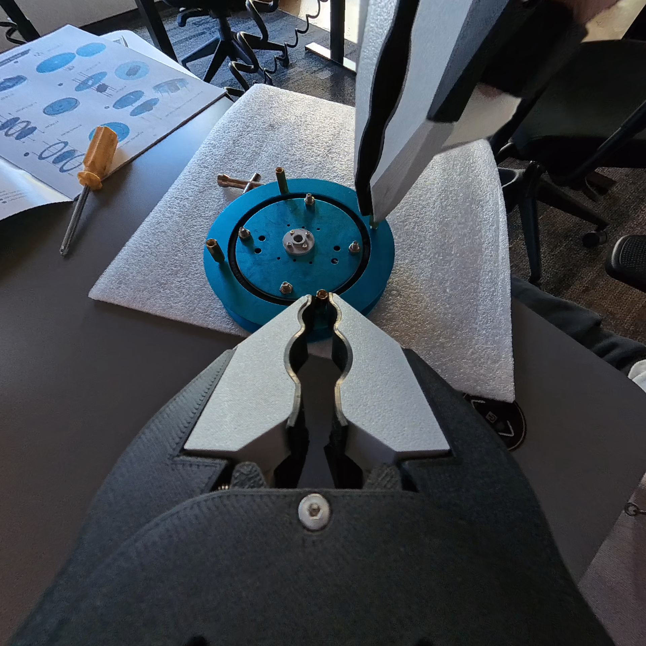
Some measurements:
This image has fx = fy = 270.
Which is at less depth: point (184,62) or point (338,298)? point (338,298)
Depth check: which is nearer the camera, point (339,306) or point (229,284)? point (339,306)
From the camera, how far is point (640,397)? about 15.0 centimetres
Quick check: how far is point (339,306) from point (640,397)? about 17.8 centimetres
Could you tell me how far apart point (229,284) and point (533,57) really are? about 16.3 centimetres
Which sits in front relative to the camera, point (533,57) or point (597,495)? point (533,57)
